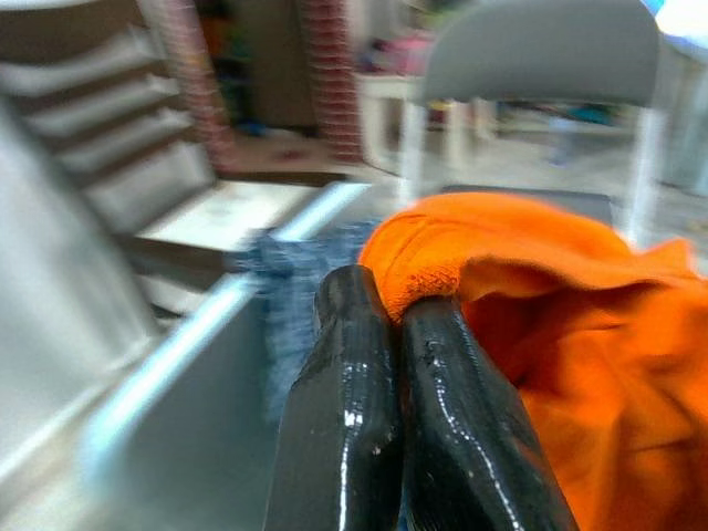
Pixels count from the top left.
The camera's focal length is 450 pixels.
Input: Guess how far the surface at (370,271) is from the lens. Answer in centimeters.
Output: Estimated at 8.4cm.
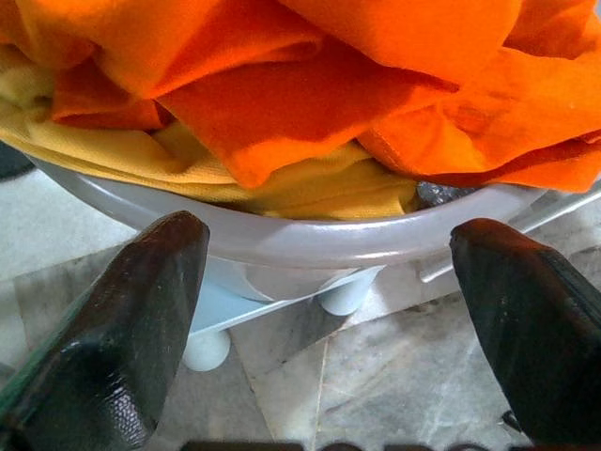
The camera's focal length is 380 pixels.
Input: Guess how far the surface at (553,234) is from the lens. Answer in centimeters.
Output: Estimated at 83.4cm.
